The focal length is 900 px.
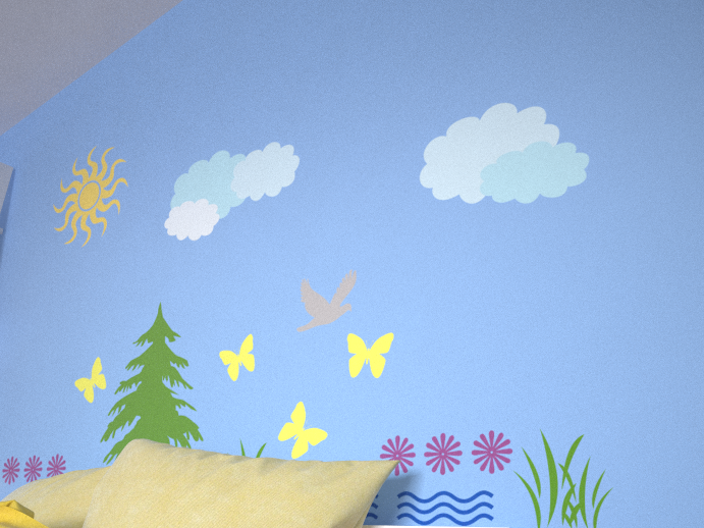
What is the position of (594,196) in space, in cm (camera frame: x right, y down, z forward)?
(42, -12, 160)

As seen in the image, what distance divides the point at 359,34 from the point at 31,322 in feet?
3.95

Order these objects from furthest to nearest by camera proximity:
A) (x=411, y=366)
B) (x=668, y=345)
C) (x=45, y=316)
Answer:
(x=45, y=316), (x=411, y=366), (x=668, y=345)

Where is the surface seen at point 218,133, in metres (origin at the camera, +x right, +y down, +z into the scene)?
(-0.33, -0.32, 2.22)

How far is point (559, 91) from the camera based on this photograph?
66.9 inches

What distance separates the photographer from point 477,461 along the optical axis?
1580mm

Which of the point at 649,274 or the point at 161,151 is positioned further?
the point at 161,151

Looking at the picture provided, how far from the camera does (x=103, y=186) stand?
8.00 ft

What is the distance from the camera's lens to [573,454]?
149 centimetres

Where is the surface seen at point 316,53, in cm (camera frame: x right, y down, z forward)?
(-8, -48, 209)

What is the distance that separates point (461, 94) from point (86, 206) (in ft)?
3.77

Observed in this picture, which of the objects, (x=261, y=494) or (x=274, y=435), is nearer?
(x=261, y=494)

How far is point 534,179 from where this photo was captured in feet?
5.50

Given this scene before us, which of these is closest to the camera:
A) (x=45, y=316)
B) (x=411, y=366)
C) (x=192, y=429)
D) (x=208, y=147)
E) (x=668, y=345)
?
(x=668, y=345)

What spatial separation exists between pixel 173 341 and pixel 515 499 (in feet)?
3.09

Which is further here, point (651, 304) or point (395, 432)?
point (395, 432)

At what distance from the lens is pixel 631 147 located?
5.20ft

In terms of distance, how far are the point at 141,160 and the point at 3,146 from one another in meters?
0.69

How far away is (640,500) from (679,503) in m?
0.06

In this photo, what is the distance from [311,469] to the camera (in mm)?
1531

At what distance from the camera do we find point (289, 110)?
6.87ft

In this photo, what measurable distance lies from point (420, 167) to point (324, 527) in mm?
755

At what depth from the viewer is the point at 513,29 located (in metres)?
1.80
